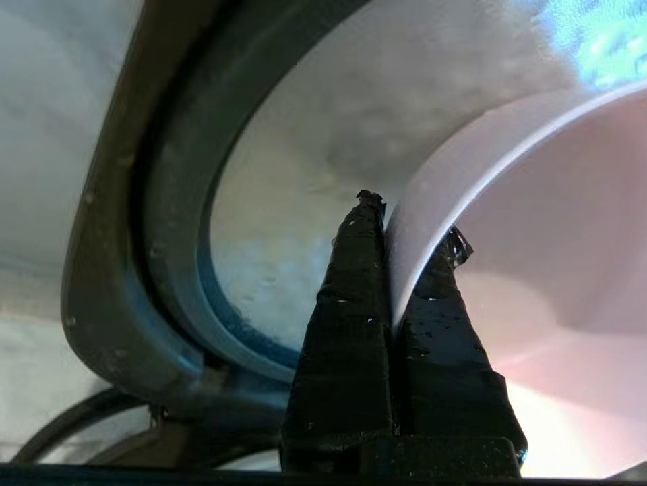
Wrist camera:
which nearer the spot at pixel column 3, row 295 or the bowl wall @ column 583, row 223	The bowl wall @ column 583, row 223
estimated depth of the spot at pixel column 27, row 179	30 cm
the spot at pixel column 55, row 86/the spot at pixel column 518, row 236 closer to camera	The spot at pixel column 518, row 236
nearer the camera, the spot at pixel column 572, row 237 or the spot at pixel column 33, row 275	The spot at pixel column 572, row 237
the spot at pixel column 632, row 320 z-depth	16 cm
est. distance the spot at pixel column 518, row 236 to the spot at pixel column 632, row 320	6 cm
